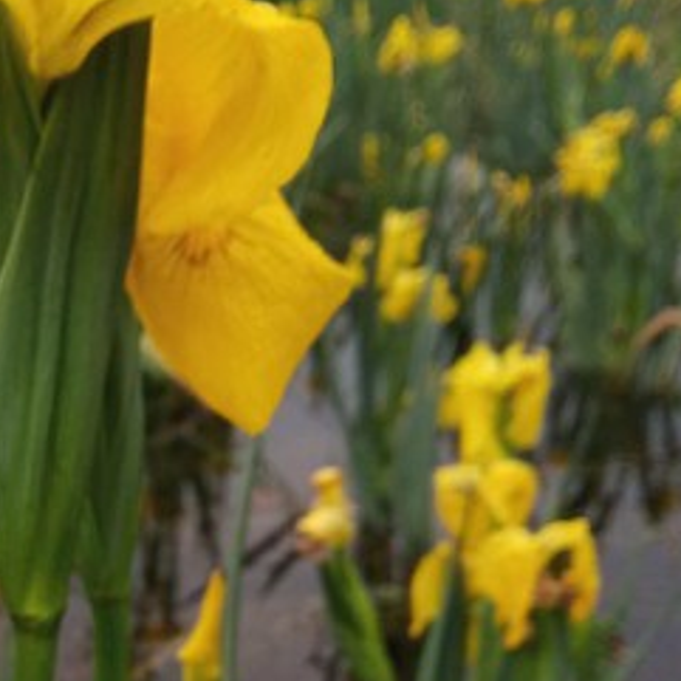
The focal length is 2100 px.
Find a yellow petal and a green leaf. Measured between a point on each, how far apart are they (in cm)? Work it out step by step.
Yellow petal: at (224, 100), depth ≈ 30.1 cm
Green leaf: at (57, 326), depth ≈ 29.3 cm
Gap across the image ≈ 4.1 cm
Depth gap = 30.1 - 29.3 = 0.8 cm
Total distance = √(gap across the image² + depth gap²) = √(4.1² + 0.8²) = 4.2 cm
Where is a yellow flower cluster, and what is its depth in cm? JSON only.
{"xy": [69, 4], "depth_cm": 27.6}
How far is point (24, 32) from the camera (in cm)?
28.3
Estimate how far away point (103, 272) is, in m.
0.29
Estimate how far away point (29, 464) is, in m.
0.30
